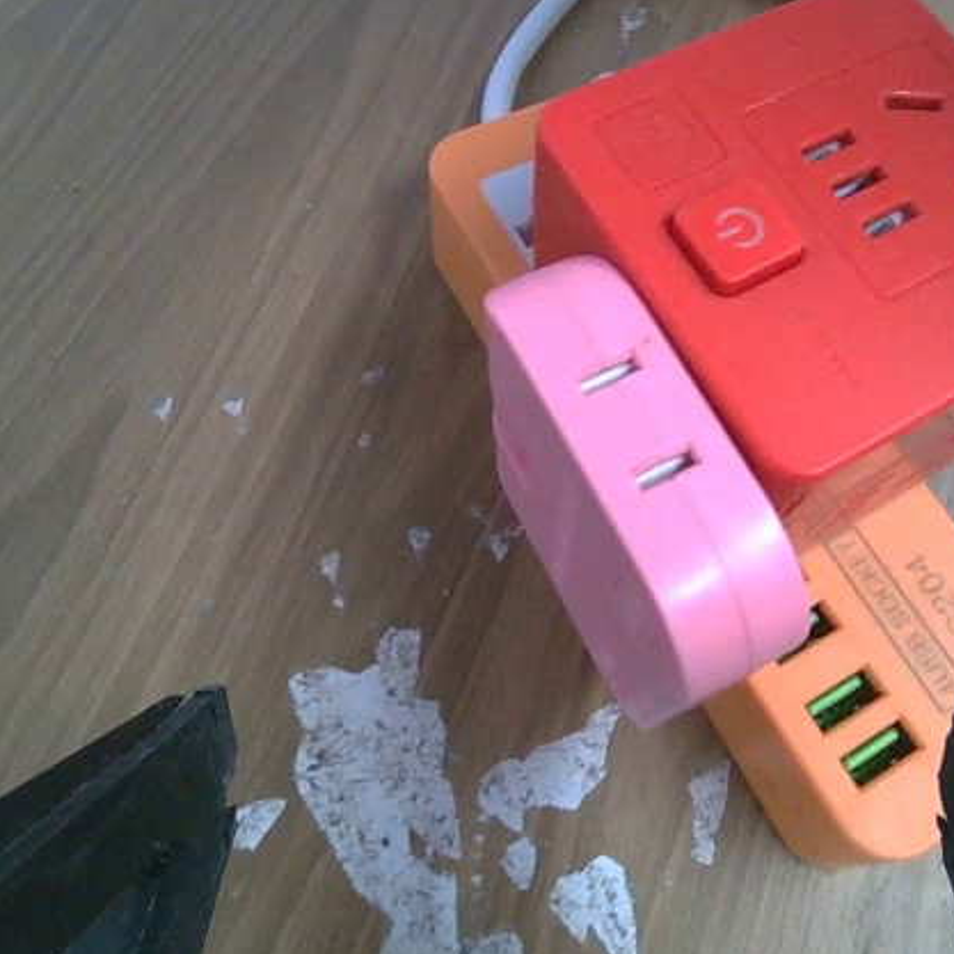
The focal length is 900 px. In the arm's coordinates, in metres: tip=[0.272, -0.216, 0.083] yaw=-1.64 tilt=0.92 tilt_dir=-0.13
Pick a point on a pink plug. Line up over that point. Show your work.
Pink plug: pixel (660, 541)
Spot straight below the gripper: (556, 804)
Gap right in the picture: about 0.008 m
Gap up in the picture: about 0.019 m
Picture right, in the arm's axes = (cos(yaw), sin(yaw)) = (cos(-1.64), sin(-1.64)) = (-0.069, -0.998)
Picture up, in the arm's axes = (-sin(yaw), cos(yaw)) = (0.998, -0.069)
Move = gap right * picture right + gap up * picture up = 0.008 * (-0.069, -0.998) + 0.019 * (0.998, -0.069) = (0.018, -0.009) m
Goal = tip + move = (0.272, -0.216) + (0.018, -0.009) = (0.290, -0.225) m
Distance to move = sqrt(0.018^2 + (-0.009)^2) = 0.02012 m
Already lined up (within 0.02 m)? 0.02012 >= 0.02, so no
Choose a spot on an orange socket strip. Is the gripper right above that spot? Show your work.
Orange socket strip: pixel (833, 730)
Spot straight below the gripper: (556, 804)
Gap right in the picture: about 0.043 m
Gap up in the picture: about 0.008 m
Picture right, in the arm's axes = (cos(yaw), sin(yaw)) = (cos(-1.64), sin(-1.64)) = (-0.069, -0.998)
Picture up, in the arm's axes = (-sin(yaw), cos(yaw)) = (0.998, -0.069)
Move = gap right * picture right + gap up * picture up = 0.043 * (-0.069, -0.998) + 0.008 * (0.998, -0.069) = (0.005, -0.043) m
Goal = tip + move = (0.272, -0.216) + (0.005, -0.043) = (0.277, -0.259) m
Distance to move = sqrt(0.005^2 + (-0.043)^2) = 0.043 m
Lined up (within 0.02 m)? 0.043 >= 0.02, so no
